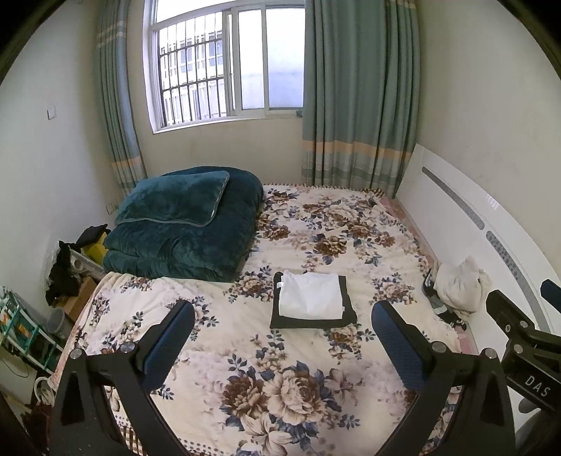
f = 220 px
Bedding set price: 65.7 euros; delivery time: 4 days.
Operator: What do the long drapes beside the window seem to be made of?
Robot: They seem to be made of woven fabric.
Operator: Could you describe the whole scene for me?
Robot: A bed with floral bedding sits beneath a window, with a pile of folded teal bedding on its left side and a white cloth lying on a dark one near the middle. Grey-green curtains hang on both sides of the window, and a white panel runs along the right. Black gripper parts reach in from the bottom and right edges.
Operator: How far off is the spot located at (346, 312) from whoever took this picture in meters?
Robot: 0.714 m.
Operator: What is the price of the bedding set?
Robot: The bedding set costs 65.7 euros.
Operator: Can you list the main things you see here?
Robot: Window, curtains, floral bedding, teal folded blanket, white cloth on dark cloth, white bundle, black gripper arms.
